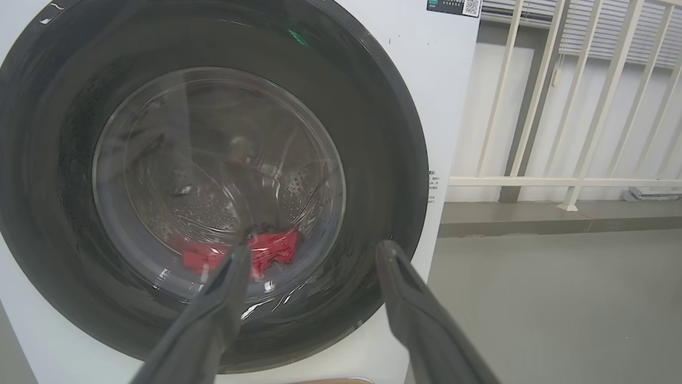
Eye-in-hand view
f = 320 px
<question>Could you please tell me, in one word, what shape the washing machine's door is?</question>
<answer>Round</answer>
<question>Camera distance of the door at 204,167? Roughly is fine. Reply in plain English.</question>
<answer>The z-distance from the camera to the door at 204,167 is 42 cm.</answer>
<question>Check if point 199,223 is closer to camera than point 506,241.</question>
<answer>Yes</answer>
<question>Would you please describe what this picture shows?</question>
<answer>A gripper with two dark fingers is in front of a white washing machine with a round, dark-rimmed door, through which a red cloth can be seen, and a white railing stands to the right.</answer>
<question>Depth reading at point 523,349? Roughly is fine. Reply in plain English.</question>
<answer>Point 523,349 has a depth from the camera of 80 cm.</answer>
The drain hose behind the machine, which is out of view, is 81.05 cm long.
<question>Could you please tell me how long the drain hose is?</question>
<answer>The drain hose is 81.05 cm long.</answer>
